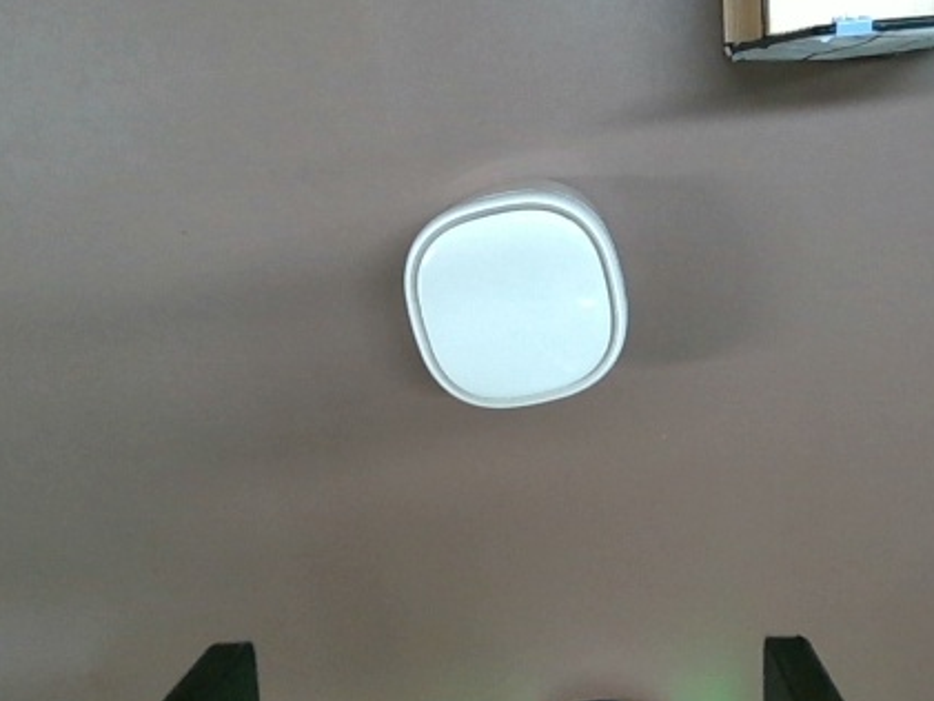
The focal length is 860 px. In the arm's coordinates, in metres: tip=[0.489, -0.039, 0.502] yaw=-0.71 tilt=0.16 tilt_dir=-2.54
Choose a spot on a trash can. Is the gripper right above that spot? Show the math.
Trash can: at (515, 298)
Spot straight below the gripper: (583, 252)
Offset right in the picture ≈ -0.042 m
Offset up in the picture ≈ -0.028 m
Picture right, in the arm's axes = (cos(yaw), sin(yaw)) = (cos(-0.71), sin(-0.71)) = (0.758, -0.652)
Picture up, in the arm's axes = (-sin(yaw), cos(yaw)) = (0.652, 0.758)
Move = offset right · picture right + offset up · picture up = -0.042 · (0.758, -0.652) + (-0.028) · (0.652, 0.758) = (-0.050, 0.006) m
New position = tip + move = (0.489, -0.039) + (-0.050, 0.006) = (0.439, -0.033) m
Length of the move = √((-0.050)² + 0.006²) = 0.050 m
Lined up (within 0.02 m)? 0.050 ≥ 0.02, so no
